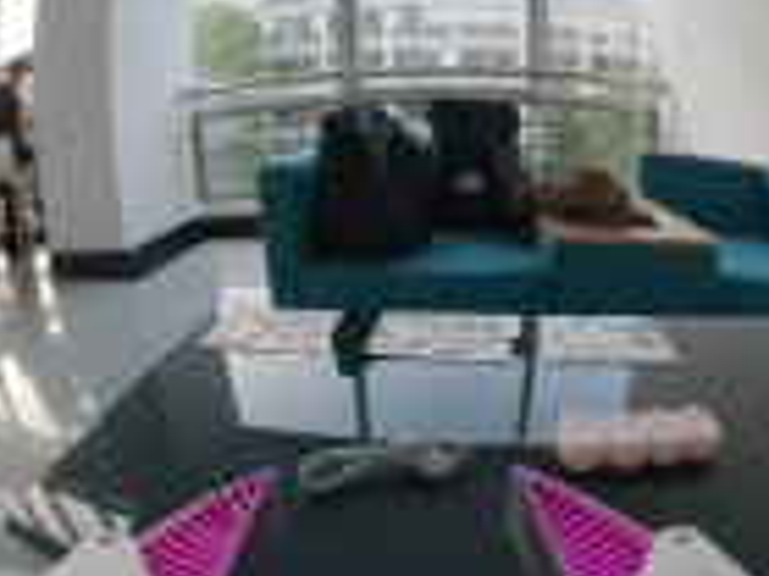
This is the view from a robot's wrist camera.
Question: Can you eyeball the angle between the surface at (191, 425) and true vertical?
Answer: 90 degrees.

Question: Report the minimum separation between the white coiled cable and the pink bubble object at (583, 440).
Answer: 9 cm.

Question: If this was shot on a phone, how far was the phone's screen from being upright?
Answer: 21 degrees.

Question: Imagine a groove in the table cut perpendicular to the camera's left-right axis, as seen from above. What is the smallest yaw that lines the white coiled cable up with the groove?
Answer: 85 degrees.

